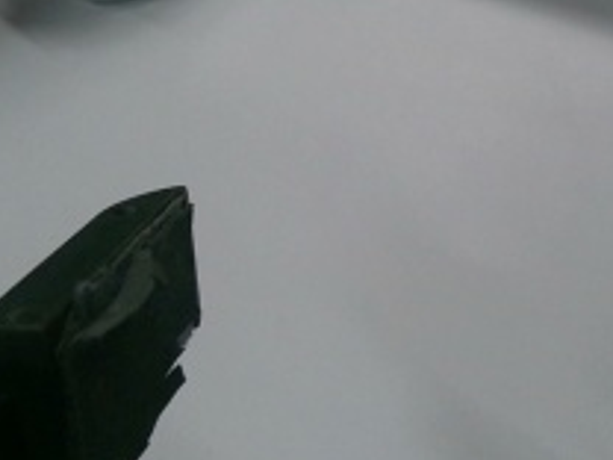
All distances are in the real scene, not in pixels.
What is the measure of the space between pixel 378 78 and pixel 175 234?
0.651 feet

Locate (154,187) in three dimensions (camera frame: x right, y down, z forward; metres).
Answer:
(-0.064, -0.019, 0.287)

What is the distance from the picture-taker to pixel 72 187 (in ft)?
1.004

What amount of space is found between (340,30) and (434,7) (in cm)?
4.6

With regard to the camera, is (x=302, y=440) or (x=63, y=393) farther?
(x=302, y=440)

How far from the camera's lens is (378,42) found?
0.935 feet

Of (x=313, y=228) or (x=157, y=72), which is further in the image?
(x=157, y=72)

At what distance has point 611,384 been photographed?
17.2 cm

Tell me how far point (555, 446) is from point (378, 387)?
5.5 centimetres

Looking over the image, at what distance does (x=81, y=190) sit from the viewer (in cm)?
30.2

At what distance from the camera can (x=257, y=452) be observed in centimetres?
20.4

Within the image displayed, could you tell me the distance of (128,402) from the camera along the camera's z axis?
0.264 ft

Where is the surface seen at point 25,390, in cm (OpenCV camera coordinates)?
(-2.8, 1.6, 7.0)

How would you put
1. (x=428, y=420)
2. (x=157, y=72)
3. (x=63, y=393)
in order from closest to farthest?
(x=63, y=393) → (x=428, y=420) → (x=157, y=72)

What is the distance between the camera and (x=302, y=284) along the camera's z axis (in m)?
0.230

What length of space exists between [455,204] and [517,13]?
3.97 inches

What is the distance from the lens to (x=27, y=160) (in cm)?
32.7

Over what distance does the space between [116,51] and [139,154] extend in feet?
0.277

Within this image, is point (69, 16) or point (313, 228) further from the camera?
point (69, 16)

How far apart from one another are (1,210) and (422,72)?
0.661 feet

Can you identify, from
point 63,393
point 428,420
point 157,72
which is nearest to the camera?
point 63,393

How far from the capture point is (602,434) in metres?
0.167

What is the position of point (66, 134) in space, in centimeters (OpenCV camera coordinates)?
(-11.5, -4.7, 32.9)
